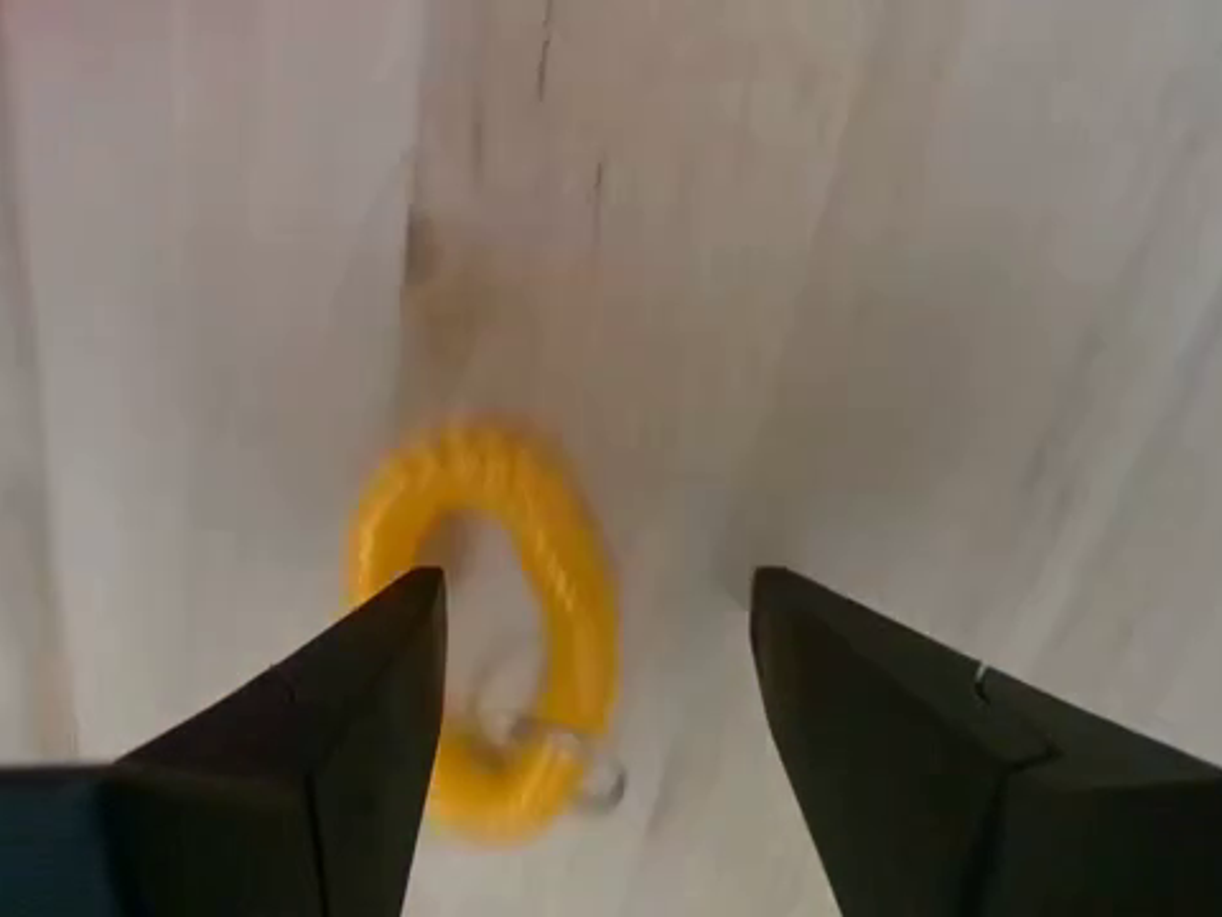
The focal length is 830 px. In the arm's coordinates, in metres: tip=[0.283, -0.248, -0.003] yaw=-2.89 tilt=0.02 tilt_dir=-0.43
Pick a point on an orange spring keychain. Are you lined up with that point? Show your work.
Orange spring keychain: at (474, 469)
Spot straight below the gripper: (604, 602)
Gap right in the picture ≈ -0.017 m
Gap up in the picture ≈ 0.020 m
Picture right, in the arm's axes = (cos(yaw), sin(yaw)) = (cos(-2.89), sin(-2.89)) = (-0.969, -0.249)
Picture up, in the arm's axes = (-sin(yaw), cos(yaw)) = (0.249, -0.969)
Move = gap right × picture right + gap up × picture up = -0.017 × (-0.969, -0.249) + 0.020 × (0.249, -0.969) = (0.021, -0.015) m
New position = tip + move = (0.283, -0.248) + (0.021, -0.015) = (0.304, -0.263) m
Length of the move = √(0.021² + (-0.015)²) = 0.026 m
Lined up (within 0.02 m)? 0.026 ≥ 0.02, so no
